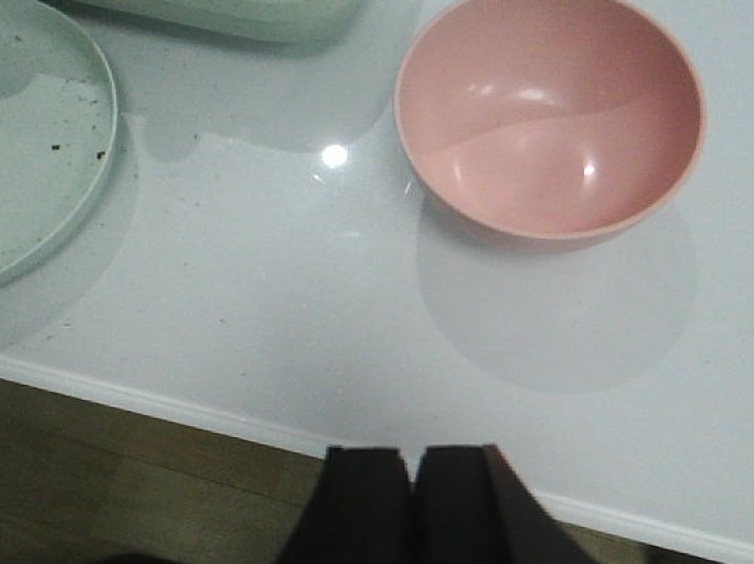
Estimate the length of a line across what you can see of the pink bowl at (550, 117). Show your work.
True size ≈ 13.7 cm
Edges: (397, 119), (703, 119)
Size in pixels = 703 - 397 = 306 px
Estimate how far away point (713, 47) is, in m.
0.38
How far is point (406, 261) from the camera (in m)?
0.34
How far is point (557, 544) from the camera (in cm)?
8.0
